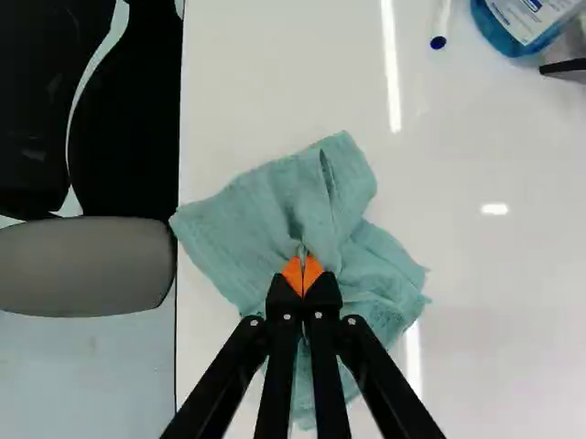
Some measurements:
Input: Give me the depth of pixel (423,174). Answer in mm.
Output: 234 mm
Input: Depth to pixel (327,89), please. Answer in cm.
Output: 24.3 cm
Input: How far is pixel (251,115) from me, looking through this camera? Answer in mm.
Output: 239 mm
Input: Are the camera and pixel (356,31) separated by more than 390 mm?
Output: no
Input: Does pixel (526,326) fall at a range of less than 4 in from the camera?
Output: no
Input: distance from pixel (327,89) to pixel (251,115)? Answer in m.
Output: 0.089 m
